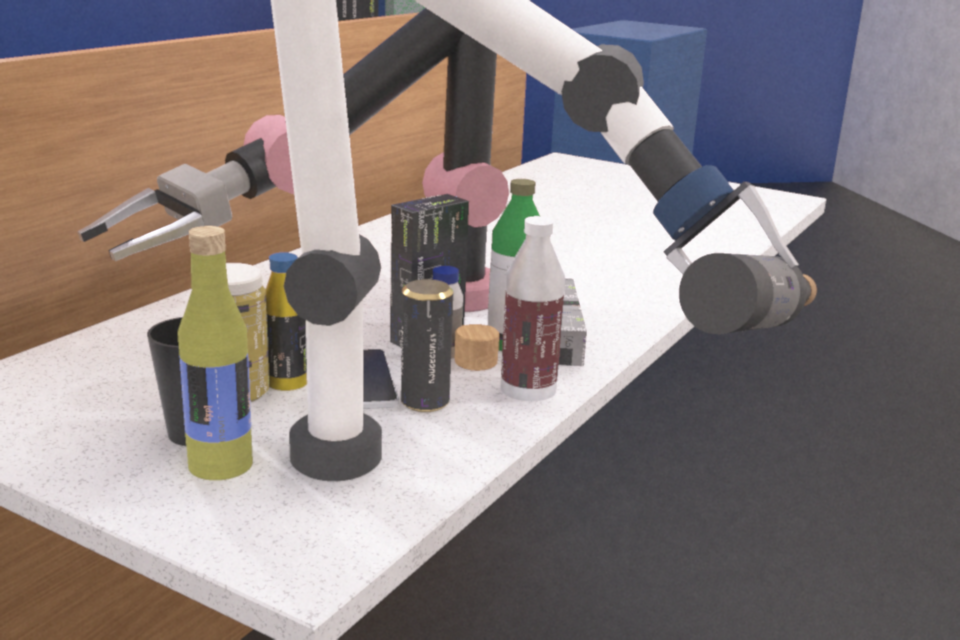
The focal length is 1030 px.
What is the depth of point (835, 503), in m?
2.35
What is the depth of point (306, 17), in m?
0.82
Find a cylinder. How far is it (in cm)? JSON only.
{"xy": [476, 347], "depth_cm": 118.7}
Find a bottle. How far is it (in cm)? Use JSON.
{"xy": [533, 316], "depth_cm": 109.4}
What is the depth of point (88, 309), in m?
1.38
